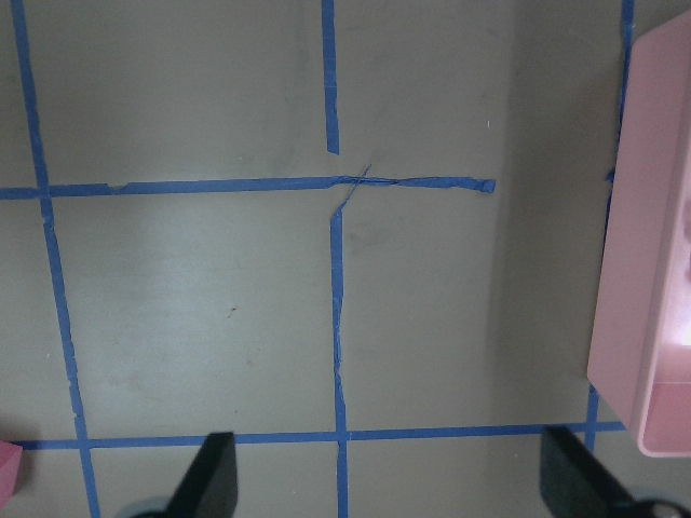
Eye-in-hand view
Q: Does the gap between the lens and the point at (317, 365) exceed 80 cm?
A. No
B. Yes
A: A.
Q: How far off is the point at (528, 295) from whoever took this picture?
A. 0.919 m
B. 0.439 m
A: B.
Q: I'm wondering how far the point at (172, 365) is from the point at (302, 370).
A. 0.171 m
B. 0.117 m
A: B.
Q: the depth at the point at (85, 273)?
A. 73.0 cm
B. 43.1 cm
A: B.
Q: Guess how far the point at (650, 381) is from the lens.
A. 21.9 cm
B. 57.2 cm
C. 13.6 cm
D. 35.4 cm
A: D.
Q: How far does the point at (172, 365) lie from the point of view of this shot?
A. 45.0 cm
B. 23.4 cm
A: A.
